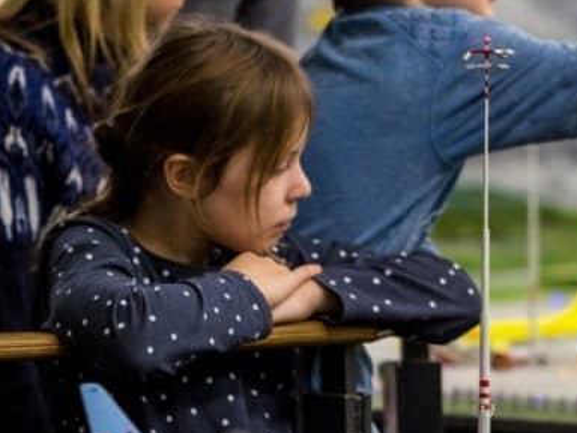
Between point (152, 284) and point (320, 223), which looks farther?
point (320, 223)

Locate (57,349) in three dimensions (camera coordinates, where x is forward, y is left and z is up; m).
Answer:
(4.99, 0.25, -0.15)

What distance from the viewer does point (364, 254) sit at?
19.5ft

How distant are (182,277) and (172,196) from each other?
0.36 feet

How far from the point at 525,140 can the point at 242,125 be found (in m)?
0.77

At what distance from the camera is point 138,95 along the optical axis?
5522 mm

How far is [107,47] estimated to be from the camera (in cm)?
677

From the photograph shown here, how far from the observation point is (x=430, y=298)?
5610 mm

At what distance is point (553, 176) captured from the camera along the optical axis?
80.0 feet

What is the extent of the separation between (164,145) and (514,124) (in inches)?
30.8

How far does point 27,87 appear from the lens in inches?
261

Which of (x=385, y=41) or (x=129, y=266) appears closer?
(x=129, y=266)

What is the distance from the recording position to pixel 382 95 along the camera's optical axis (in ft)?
20.5

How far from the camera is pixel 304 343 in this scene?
5368 mm

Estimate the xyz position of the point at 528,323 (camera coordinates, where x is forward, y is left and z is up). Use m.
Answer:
(12.84, -0.68, -0.30)

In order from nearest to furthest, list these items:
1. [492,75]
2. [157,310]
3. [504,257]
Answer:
[157,310] → [492,75] → [504,257]

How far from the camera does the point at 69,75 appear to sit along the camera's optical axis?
264 inches

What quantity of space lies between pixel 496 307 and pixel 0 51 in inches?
376

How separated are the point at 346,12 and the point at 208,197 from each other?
1.25 metres

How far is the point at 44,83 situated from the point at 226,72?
1323 millimetres

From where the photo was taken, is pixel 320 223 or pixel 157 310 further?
pixel 320 223

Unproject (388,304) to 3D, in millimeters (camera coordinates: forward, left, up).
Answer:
(5493, -121, -107)

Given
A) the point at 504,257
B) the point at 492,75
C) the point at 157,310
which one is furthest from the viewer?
the point at 504,257
